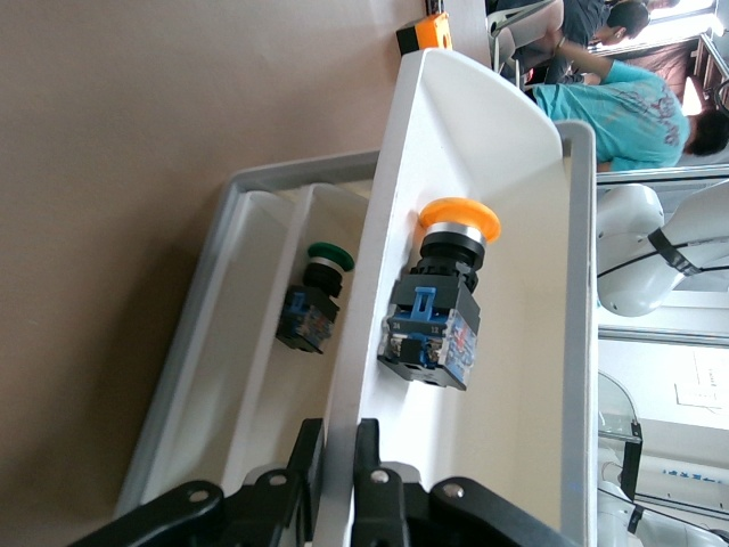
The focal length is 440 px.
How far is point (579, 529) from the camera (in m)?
0.181
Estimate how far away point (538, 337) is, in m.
0.263
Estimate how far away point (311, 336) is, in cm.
30.9
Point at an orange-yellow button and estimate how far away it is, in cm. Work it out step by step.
Location: (472, 213)
Opposite edges: (425, 207), (500, 226)
Apparent size = √((500 - 425)² + (226 - 207)²) = 77 px
Actual size ≈ 3.6 cm
Distance from the camera = focal length · actual size / apparent size = 440 · 3.6 / 77 = 20.6 cm
